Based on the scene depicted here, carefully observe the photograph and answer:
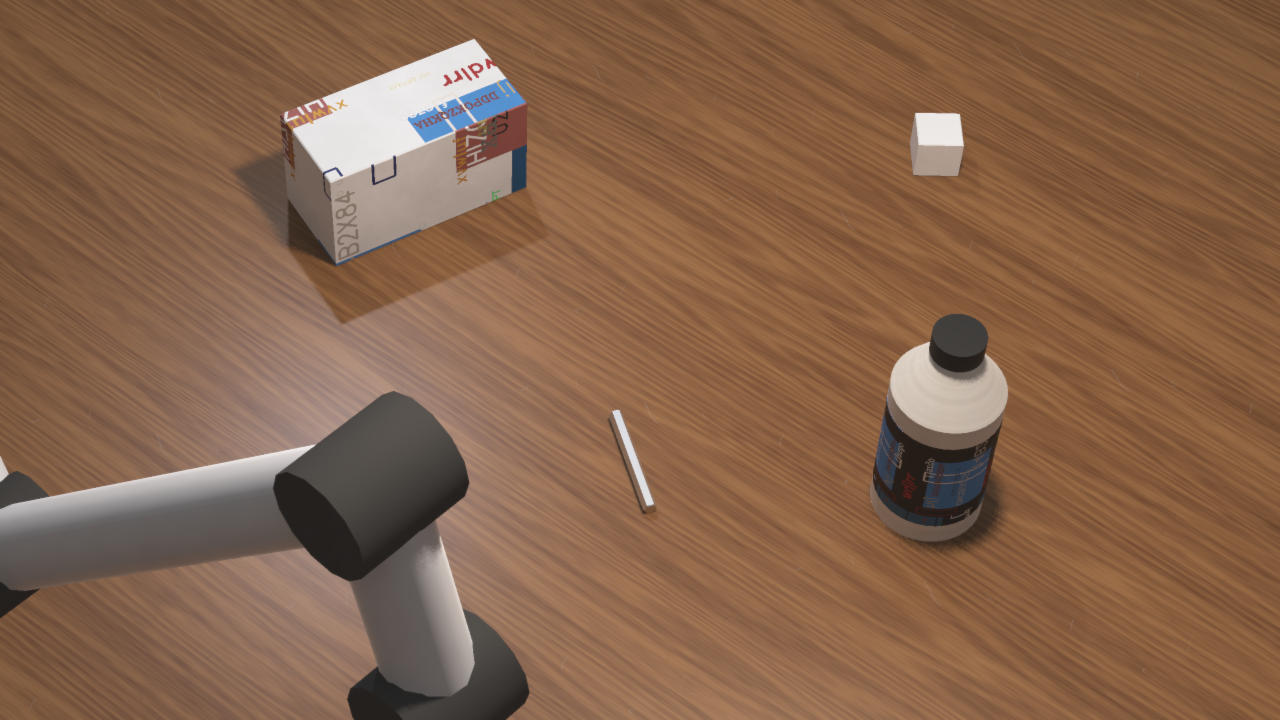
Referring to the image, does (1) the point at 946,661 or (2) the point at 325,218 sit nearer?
(1) the point at 946,661

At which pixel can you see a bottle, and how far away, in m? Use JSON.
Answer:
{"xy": [939, 433], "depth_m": 1.384}

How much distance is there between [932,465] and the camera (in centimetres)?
140.6

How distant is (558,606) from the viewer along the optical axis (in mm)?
1421

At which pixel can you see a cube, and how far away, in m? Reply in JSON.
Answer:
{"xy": [936, 144], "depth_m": 1.620}

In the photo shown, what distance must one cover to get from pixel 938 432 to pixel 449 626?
0.37m

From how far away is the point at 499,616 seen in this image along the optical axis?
141.5 centimetres

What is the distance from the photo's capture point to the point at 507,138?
157.6 centimetres

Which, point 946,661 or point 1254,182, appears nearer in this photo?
point 946,661

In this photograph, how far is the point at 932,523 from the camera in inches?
56.92

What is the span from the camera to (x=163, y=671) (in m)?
1.38

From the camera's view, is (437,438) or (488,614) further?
(488,614)

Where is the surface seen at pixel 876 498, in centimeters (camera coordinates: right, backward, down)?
(13.4, -146.4, 7.9)

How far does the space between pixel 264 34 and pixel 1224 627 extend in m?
0.73

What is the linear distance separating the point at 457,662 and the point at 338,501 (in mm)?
120

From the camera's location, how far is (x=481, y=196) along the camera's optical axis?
1601 millimetres

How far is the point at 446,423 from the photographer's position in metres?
1.50

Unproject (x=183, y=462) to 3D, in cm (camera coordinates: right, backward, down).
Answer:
(-26.1, -147.3, 5.9)

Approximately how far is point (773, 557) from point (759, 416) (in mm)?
101
